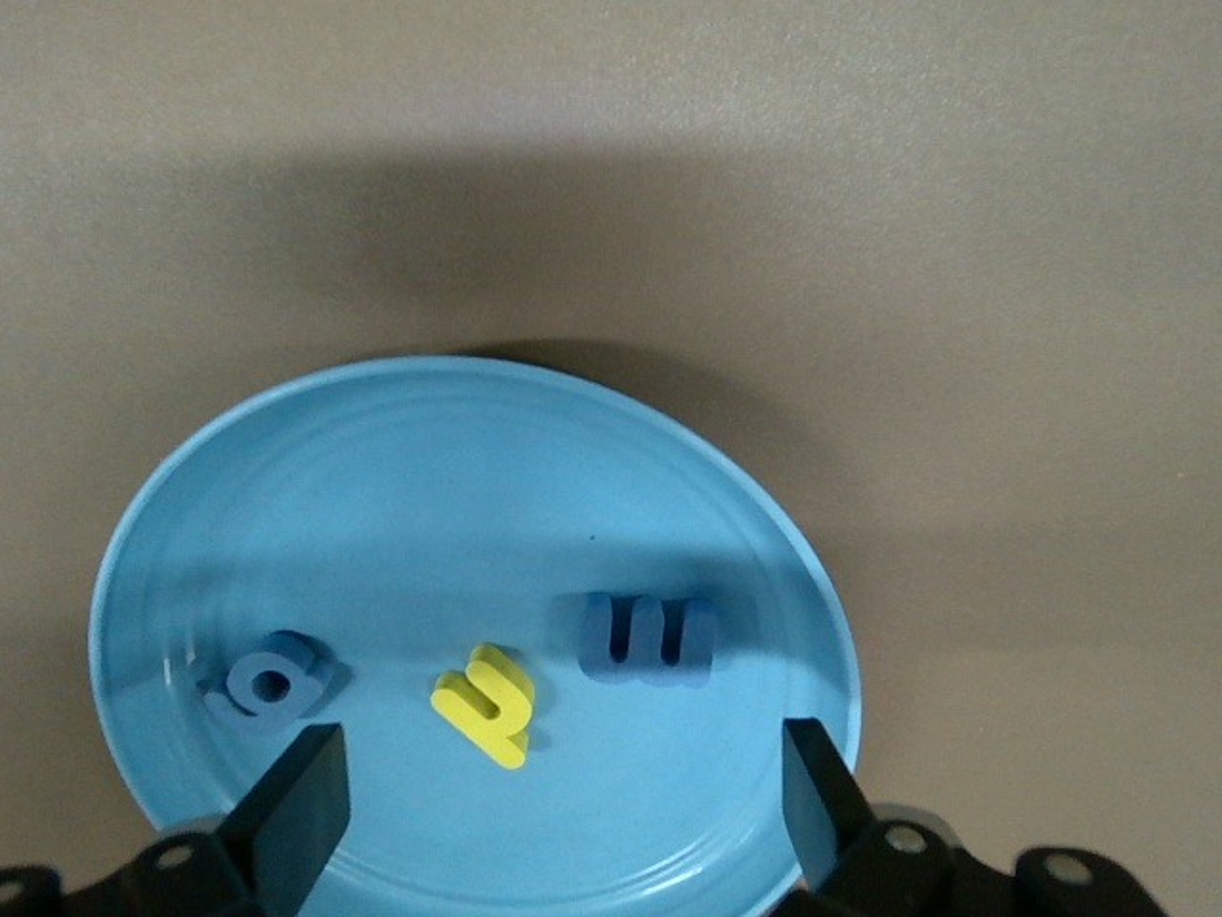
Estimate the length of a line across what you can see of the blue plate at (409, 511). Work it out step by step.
True span ≈ 18.6 cm
Opposite edges: (90, 637), (848, 637)
Span in pixels = 848 − 90 = 758 px
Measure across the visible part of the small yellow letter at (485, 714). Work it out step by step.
True span ≈ 2.5 cm
Opposite edges: (465, 737), (523, 673)
Span in pixels = √((523 − 465)² + (737 − 673)²) = 86 px
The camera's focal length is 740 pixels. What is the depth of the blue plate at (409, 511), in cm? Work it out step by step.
Distance = focal length × true span / span in pixels = 740 × 18.6 / 758 = 18.2 cm
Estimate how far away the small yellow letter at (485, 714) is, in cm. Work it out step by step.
Distance = focal length × true span / span in pixels = 740 × 2.5 / 86 = 21.5 cm
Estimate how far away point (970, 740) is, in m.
0.212
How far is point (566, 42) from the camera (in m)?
0.156
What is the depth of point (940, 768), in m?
0.216
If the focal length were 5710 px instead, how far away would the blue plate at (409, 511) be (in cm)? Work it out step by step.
Distance = focal length × true span / span in pixels = 5710 × 18.6 / 758 = 140.1 cm
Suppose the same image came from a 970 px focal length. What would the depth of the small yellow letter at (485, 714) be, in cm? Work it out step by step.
Distance = focal length × true span / span in pixels = 970 × 2.5 / 86 = 28.2 cm
